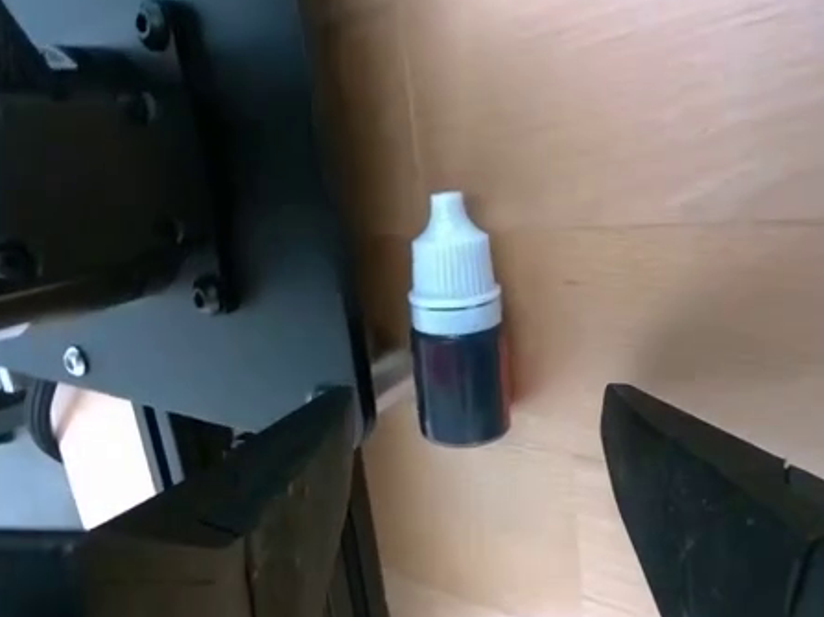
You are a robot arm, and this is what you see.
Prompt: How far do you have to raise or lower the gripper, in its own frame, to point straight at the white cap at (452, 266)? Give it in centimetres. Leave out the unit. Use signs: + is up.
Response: 2.4

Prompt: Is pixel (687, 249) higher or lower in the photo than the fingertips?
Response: higher

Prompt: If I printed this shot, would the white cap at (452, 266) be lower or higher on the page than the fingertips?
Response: higher

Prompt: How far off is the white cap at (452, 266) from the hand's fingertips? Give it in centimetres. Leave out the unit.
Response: 2.7

